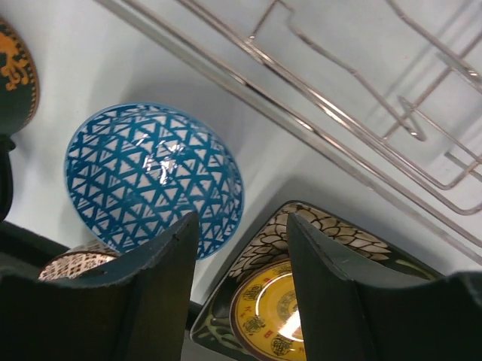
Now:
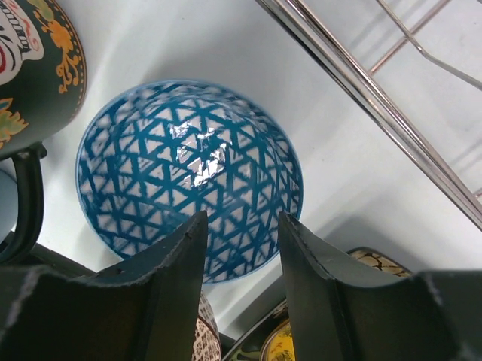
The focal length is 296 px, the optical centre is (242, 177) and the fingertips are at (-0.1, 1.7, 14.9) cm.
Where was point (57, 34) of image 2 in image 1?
[1, 42]
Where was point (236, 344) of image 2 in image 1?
[202, 309]
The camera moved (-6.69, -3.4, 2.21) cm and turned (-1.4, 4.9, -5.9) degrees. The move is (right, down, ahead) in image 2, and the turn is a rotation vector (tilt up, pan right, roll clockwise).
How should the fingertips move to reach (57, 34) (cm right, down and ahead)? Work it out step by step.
Match in image 1: (1, 42)
Lens distortion: small
With the camera's turn undone = (1, 42) rotated by (1.4, -4.9, 5.9) degrees = (-30, -5)
Parallax in x = -30 - 57 = -87 px
Pixels from centre = -30 - 242 = -272 px
Depth = (focal length * move right - pixels from centre * move ahead) / parallax = (296 * (-6.69) - (-272) * 2.21) / (-87) = (-1980.24 - (-601.12)) / (-87) = -1379.12 / (-87) = 15.9 cm
Right of the camera = (x - centre x) * depth / focal length = (57 - 242) * 15.9 / 296 = -9.9 cm
Down from the camera = (y - centre y) * depth / focal length = (34 - 177) * 15.9 / 296 = -7.7 cm
From the fingertips = (right, down, depth) - fingertips = (-9.9, -7.7, 15.9) - (-0.1, 1.7, 14.9) = (-9.8, -9.4, 1.0) cm
Between the fingers? no
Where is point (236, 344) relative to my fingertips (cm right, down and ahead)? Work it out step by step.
Match in image 1: (202, 309)
Lens distortion: small
With the camera's turn undone = (202, 309) rotated by (1.4, -4.9, 5.9) degrees = (163, 296)
Parallax in x = 163 - 236 = -73 px
Pixels from centre = 163 - 242 = -79 px
Depth = (focal length * move right - pixels from centre * move ahead) / parallax = (296 * (-6.69) - (-79) * 2.21) / (-73) = (-1980.24 - (-174.59)) / (-73) = -1805.65 / (-73) = 24.7 cm
Right of the camera ≈ -0.6 cm
Down from the camera ≈ 14.1 cm
From the fingertips = (right, down, depth) - fingertips = (-0.6, 14.1, 24.7) - (-0.1, 1.7, 14.9) = (-0.5, 12.4, 9.8) cm
Between the fingers? no
